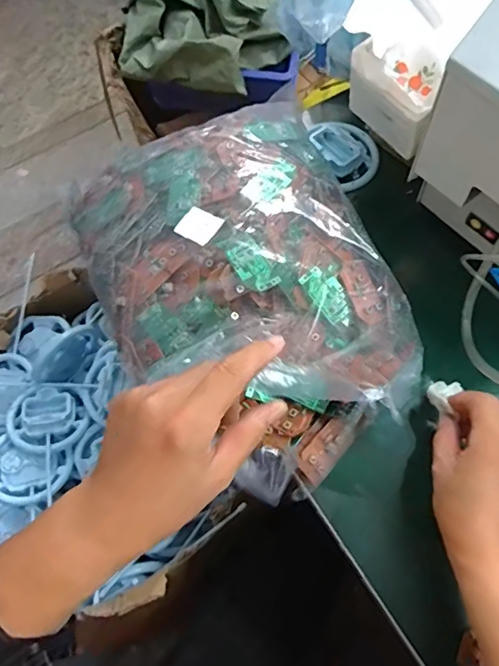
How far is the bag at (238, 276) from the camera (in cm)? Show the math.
Edges: (135, 149), (326, 477)
True size ≈ 35.3 cm
Size in the image = √((326 - 135)² + (477 - 149)²) = 380 px
Focal length ≈ 520 px
Distance = focal length × true size / size in the image = 520 × 35.3 / 380 = 48.3 cm
